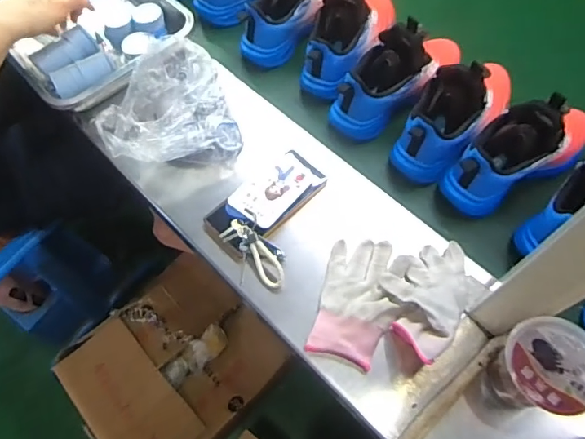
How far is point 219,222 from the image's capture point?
60.8 centimetres

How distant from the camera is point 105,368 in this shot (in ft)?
3.166

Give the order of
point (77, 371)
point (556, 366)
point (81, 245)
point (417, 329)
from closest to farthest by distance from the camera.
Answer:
point (556, 366)
point (417, 329)
point (77, 371)
point (81, 245)

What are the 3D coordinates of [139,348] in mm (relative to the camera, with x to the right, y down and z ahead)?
(-335, 283, 999)

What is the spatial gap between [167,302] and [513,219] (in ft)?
2.514

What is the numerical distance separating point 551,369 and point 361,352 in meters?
0.190

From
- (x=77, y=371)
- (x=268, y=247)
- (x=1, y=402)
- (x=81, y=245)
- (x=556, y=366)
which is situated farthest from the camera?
(x=1, y=402)

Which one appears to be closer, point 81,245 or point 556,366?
point 556,366

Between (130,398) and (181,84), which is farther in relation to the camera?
(130,398)

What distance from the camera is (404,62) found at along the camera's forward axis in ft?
2.092

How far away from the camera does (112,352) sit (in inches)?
38.63

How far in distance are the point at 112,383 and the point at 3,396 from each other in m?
0.573

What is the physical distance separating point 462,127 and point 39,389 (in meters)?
1.067

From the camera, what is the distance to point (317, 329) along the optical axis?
0.539m

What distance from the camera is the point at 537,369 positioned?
44.0cm

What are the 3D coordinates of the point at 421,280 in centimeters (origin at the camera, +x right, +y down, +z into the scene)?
(15.6, 7.4, 56.5)

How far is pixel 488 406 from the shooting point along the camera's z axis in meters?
0.522

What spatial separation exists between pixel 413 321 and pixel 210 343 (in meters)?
0.567

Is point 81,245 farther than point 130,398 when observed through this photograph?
Yes

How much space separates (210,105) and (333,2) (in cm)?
24.8

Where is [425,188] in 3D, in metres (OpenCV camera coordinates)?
(0.194, -0.045, 0.682)

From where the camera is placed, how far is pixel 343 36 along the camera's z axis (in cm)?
71.4

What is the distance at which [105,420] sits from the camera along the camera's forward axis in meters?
0.920
